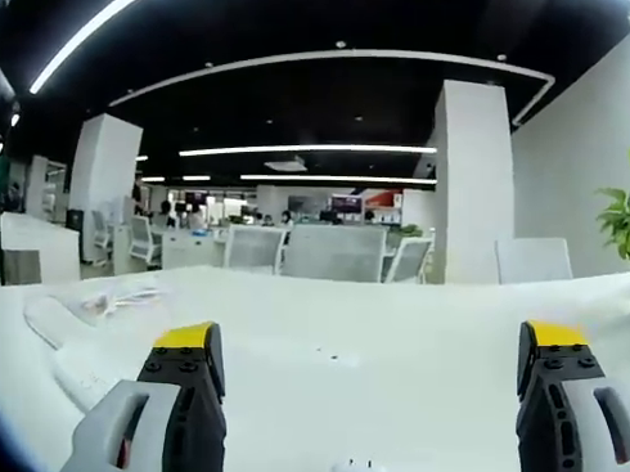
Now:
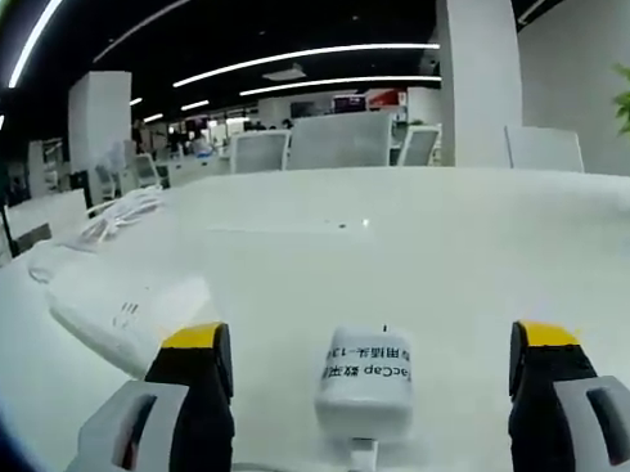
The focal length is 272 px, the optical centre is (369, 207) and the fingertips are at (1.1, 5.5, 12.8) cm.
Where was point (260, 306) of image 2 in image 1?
[258, 426]
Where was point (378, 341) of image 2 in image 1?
out of view
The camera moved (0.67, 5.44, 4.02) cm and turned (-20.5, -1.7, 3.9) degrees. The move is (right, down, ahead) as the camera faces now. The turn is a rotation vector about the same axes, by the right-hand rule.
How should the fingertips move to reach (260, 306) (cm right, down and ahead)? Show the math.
Match in image 1: (258, 426)
Lens distortion: too large to triangulate
Depth ≈ 20.3 cm
Right of the camera ≈ -9.1 cm
Down from the camera ≈ 8.3 cm
Offset = (right, down, depth) - fingertips = (-9.1, 8.3, 20.3) - (1.1, 5.5, 12.8) = (-10.2, 2.8, 7.5) cm
Would closing now pinch that exact spot? no
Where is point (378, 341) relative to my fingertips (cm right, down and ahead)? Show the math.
Match in image 1: out of view, so can't triangulate
Depth ≈ 10.7 cm
Right of the camera ≈ 0.3 cm
Down from the camera ≈ 5.8 cm
Offset = (right, down, depth) - fingertips = (0.3, 5.8, 10.7) - (1.1, 5.5, 12.8) = (-0.8, 0.3, -2.1) cm
Would closing now pinch that exact spot? yes
